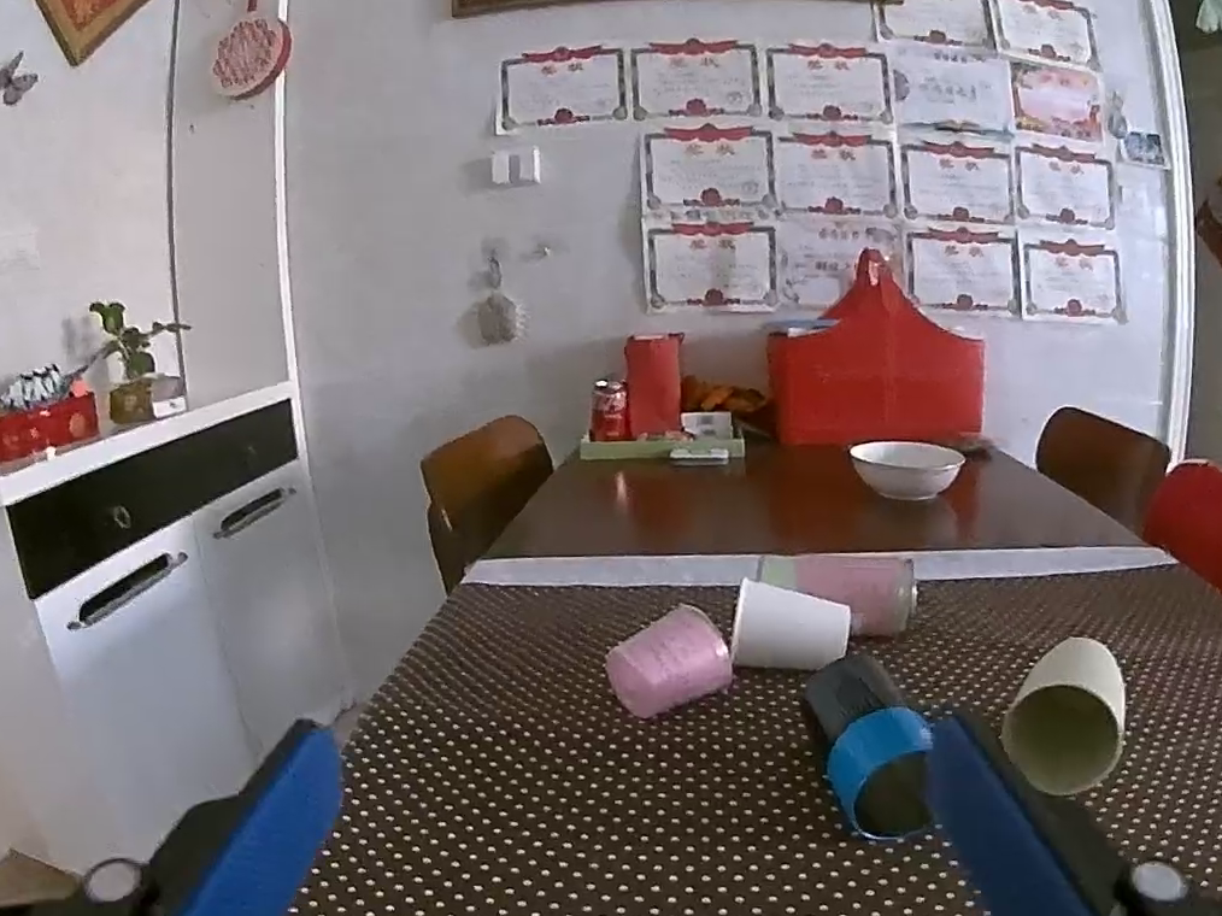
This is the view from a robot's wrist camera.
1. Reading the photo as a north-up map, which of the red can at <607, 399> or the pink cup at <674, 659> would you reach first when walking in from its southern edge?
The pink cup.
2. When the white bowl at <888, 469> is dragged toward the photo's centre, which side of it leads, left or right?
Left.
